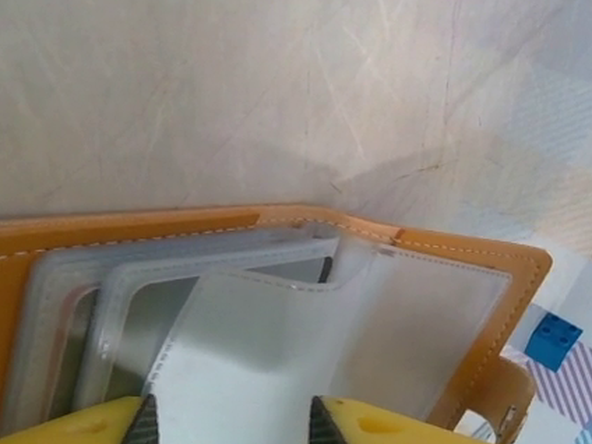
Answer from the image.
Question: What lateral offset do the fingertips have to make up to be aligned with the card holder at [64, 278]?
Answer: The side-to-side move that centers the gripper on the card holder at [64, 278] is 23 millimetres to the left.

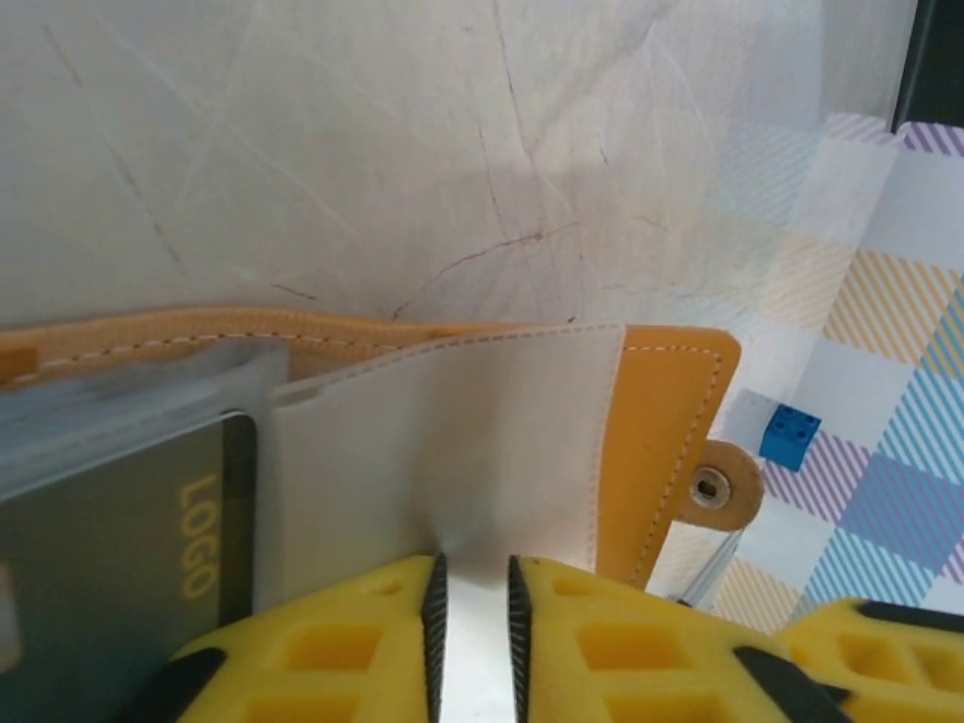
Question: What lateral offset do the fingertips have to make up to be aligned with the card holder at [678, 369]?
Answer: The side-to-side move that centers the gripper on the card holder at [678, 369] is 33 millimetres to the right.

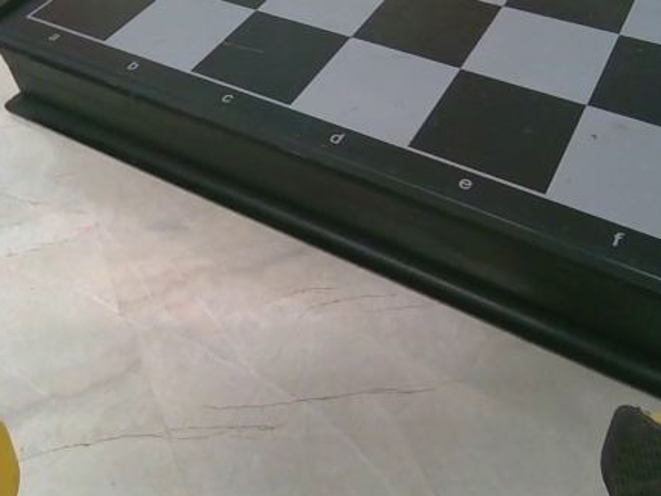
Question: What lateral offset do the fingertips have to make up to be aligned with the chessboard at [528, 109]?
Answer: The side-to-side move that centers the gripper on the chessboard at [528, 109] is 65 millimetres to the right.

